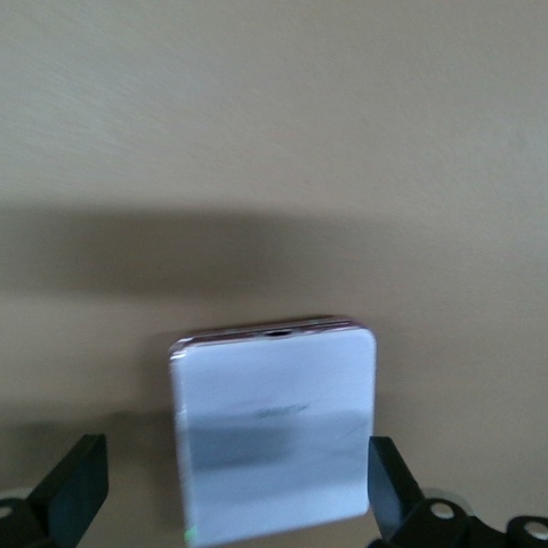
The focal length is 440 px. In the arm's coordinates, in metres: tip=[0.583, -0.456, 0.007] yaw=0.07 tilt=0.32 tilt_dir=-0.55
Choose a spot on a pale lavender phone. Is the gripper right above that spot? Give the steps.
Pale lavender phone: pixel (274, 438)
Spot straight below the gripper: (238, 446)
Error right in the image: about 0.012 m
Error up in the image: about 0.006 m
Image right, in the arm's axes = (cos(yaw), sin(yaw)) = (cos(0.07), sin(0.07)) = (0.998, 0.070)
Image up, in the arm's axes = (-sin(yaw), cos(yaw)) = (-0.070, 0.998)
Move = error right * image right + error up * image up = 0.012 * (0.998, 0.070) + 0.006 * (-0.070, 0.998) = (0.012, 0.007) m
Goal = tip + move = (0.583, -0.456) + (0.012, 0.007) = (0.595, -0.449) m
Length of the move = sqrt(0.012^2 + 0.007^2) = 0.014 m
Lined up (within 0.02 m)? 0.014 < 0.02, so yes
